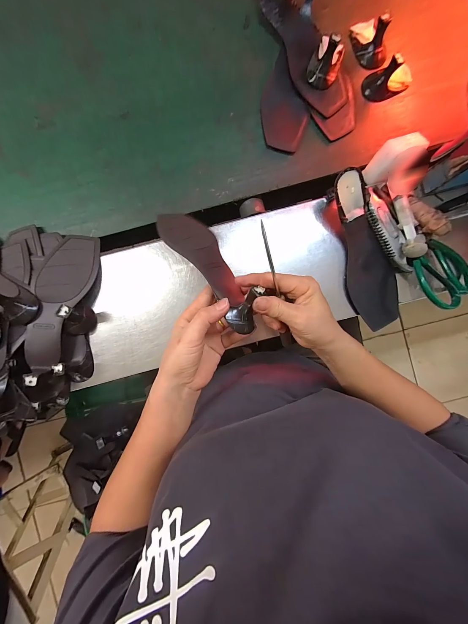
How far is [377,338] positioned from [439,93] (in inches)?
38.91

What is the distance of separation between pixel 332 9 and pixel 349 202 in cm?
34.3

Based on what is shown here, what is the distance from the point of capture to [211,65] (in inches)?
15.86

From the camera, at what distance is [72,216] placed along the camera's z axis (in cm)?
40.2

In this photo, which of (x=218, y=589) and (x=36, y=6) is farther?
(x=36, y=6)

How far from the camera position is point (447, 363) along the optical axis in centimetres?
123.3

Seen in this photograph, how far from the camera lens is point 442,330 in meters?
1.244

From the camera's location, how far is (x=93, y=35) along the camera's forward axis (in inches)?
15.98

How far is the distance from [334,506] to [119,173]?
511 millimetres

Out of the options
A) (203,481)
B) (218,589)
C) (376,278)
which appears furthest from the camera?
(376,278)

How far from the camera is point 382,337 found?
1202 millimetres

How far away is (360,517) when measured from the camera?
0.541 ft

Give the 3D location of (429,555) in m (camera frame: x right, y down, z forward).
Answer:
(0.120, 0.150, 0.147)

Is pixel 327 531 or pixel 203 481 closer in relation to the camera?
pixel 327 531

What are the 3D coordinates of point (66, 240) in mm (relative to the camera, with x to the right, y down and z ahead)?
(-269, -116, 385)

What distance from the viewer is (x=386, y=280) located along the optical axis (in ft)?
1.255

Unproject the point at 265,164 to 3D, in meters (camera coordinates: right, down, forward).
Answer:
(0.054, -0.249, 0.402)

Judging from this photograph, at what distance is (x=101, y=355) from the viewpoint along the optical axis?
38.6 centimetres

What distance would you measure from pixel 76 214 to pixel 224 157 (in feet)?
0.875

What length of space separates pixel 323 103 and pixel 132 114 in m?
0.320

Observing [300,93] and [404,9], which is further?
[404,9]

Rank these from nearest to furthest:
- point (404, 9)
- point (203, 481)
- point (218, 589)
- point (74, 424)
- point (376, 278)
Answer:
point (218, 589), point (203, 481), point (376, 278), point (404, 9), point (74, 424)

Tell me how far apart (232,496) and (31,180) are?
54.4 centimetres
